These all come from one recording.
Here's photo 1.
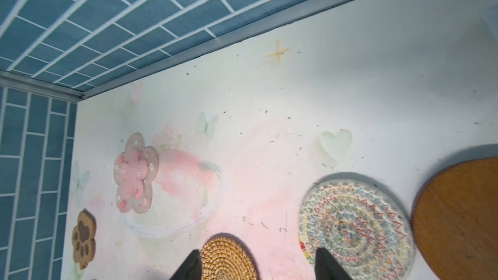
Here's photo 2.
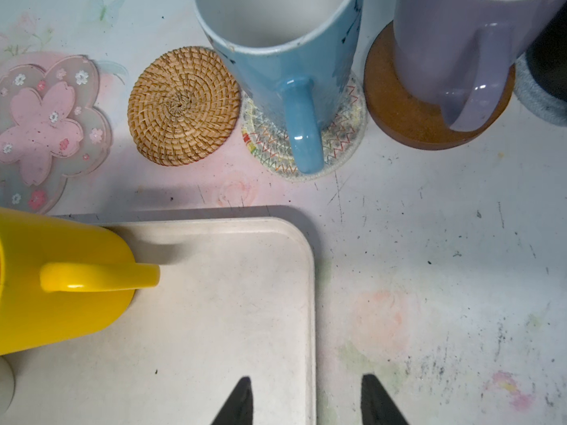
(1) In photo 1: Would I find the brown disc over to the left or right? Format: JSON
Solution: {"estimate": "right"}
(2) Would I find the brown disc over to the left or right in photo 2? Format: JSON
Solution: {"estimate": "right"}
